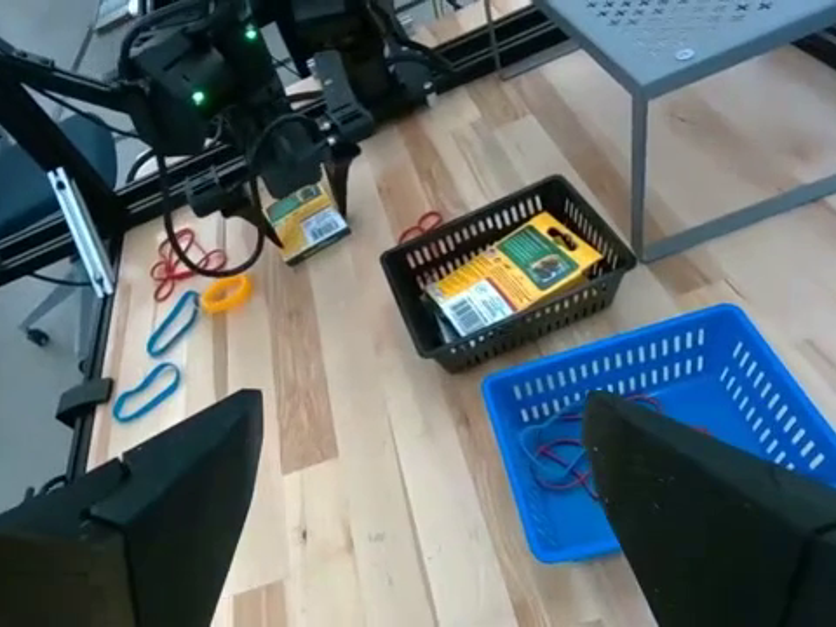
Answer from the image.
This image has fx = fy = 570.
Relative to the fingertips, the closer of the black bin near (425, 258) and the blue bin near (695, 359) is the blue bin.
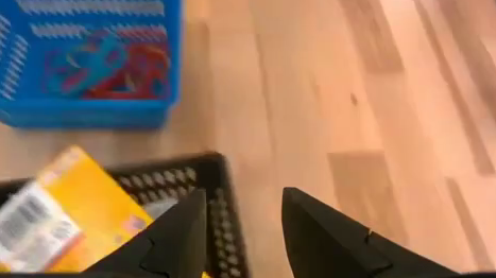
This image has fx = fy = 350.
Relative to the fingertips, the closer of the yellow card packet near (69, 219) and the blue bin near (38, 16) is the yellow card packet.
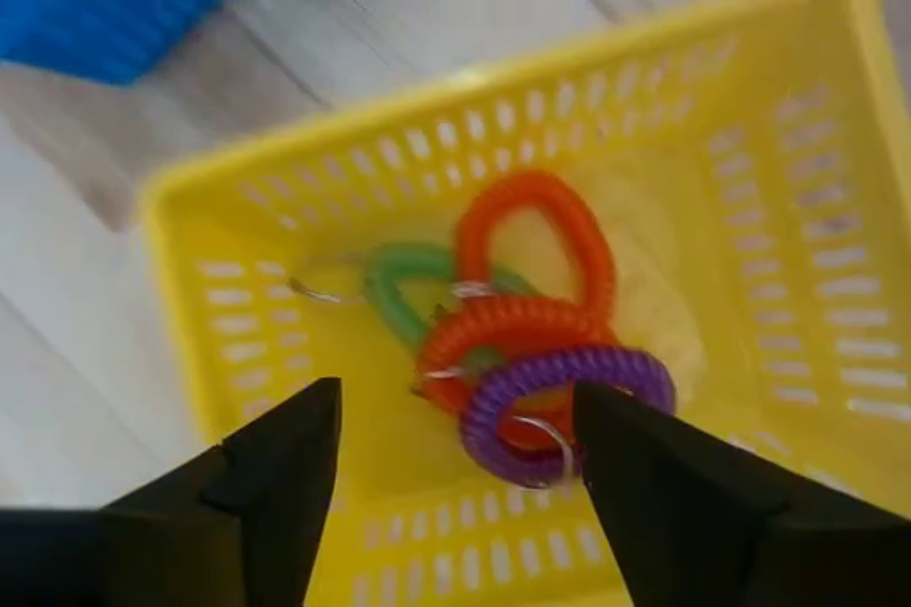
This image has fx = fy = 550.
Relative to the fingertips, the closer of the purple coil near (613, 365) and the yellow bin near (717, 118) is the purple coil.
